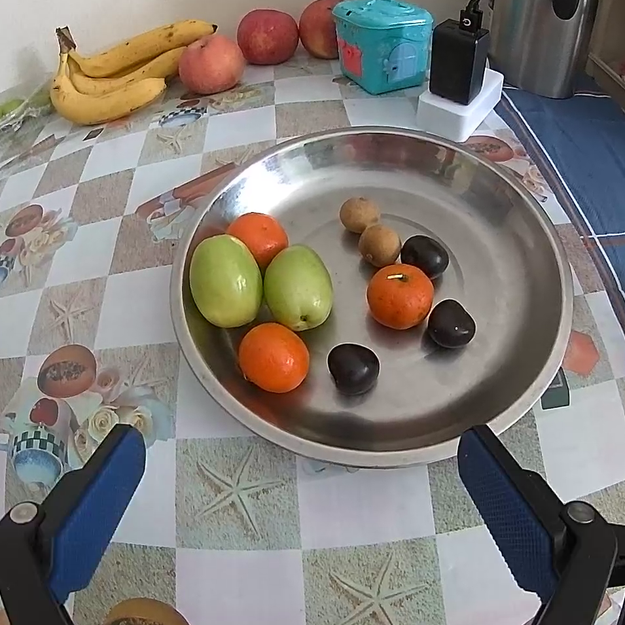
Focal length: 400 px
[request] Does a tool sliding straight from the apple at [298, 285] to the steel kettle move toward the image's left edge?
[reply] No
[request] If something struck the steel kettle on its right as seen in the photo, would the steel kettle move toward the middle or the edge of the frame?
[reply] The middle
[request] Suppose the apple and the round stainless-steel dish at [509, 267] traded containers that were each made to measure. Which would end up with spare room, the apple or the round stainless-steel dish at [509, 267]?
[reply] The apple
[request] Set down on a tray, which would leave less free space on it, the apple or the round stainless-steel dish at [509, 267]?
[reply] The round stainless-steel dish
